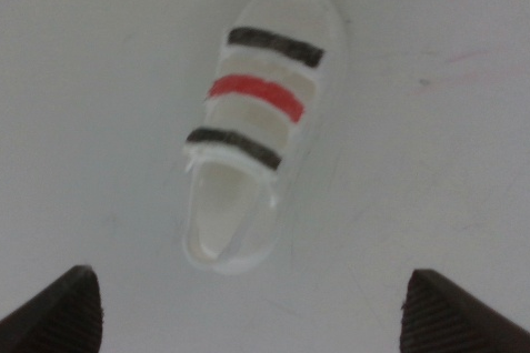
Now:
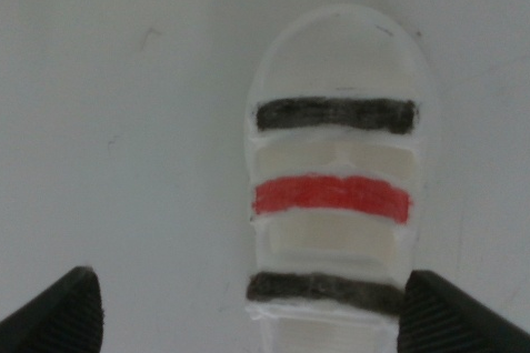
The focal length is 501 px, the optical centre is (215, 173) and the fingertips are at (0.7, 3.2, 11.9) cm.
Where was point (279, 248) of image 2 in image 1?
[216, 118]
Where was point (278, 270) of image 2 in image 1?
[211, 129]
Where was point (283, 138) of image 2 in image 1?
[241, 52]
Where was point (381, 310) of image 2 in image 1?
[263, 161]
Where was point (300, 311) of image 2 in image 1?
[216, 153]
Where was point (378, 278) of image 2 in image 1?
[268, 146]
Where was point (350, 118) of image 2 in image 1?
[284, 48]
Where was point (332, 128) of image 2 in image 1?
[272, 52]
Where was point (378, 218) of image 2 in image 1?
[281, 111]
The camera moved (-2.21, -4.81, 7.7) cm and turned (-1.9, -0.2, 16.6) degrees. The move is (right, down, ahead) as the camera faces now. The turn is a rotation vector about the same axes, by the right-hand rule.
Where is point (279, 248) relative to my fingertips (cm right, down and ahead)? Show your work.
In image 1: (216, 118)
Lens distortion: small
Without the rotation = (216, 118) rotated by (1.9, 0.2, -16.6) degrees = (200, 103)
Parallax in y = 103 - 248 = -145 px
Pixels from centre = 103 - 173 = -70 px
Depth = (focal length * move down - pixels from centre * move ahead) / parallax = (501 * (-4.81) - (-70) * 7.7) / (-145) = (-2409.81 - (-539)) / (-145) = -1870.81 / (-145) = 12.9 cm
Right of the camera = (x - centre x) * depth / focal length = (279 - 215) * 12.9 / 501 = 1.6 cm
Down from the camera = (y - centre y) * depth / focal length = (248 - 173) * 12.9 / 501 = 1.9 cm
Offset = (right, down, depth) - fingertips = (1.6, 1.9, 12.9) - (0.7, 3.2, 11.9) = (0.9, -1.3, 1.0) cm
Would closing now pinch that exact spot? maybe
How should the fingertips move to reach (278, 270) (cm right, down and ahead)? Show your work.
In image 1: (211, 129)
Lens distortion: small
Without the rotation = (211, 129) rotated by (1.9, 0.2, -16.6) degrees = (198, 115)
Parallax in y = 115 - 270 = -155 px
Pixels from centre = 115 - 173 = -58 px
Depth = (focal length * move down - pixels from centre * move ahead) / parallax = (501 * (-4.81) - (-58) * 7.7) / (-155) = (-2409.81 - (-446.6)) / (-155) = -1963.21 / (-155) = 12.7 cm
Right of the camera = (x - centre x) * depth / focal length = (278 - 215) * 12.7 / 501 = 1.6 cm
Down from the camera = (y - centre y) * depth / focal length = (270 - 173) * 12.7 / 501 = 2.5 cm
Offset = (right, down, depth) - fingertips = (1.6, 2.5, 12.7) - (0.7, 3.2, 11.9) = (0.9, -0.7, 0.8) cm
Would closing now pinch that exact spot? maybe
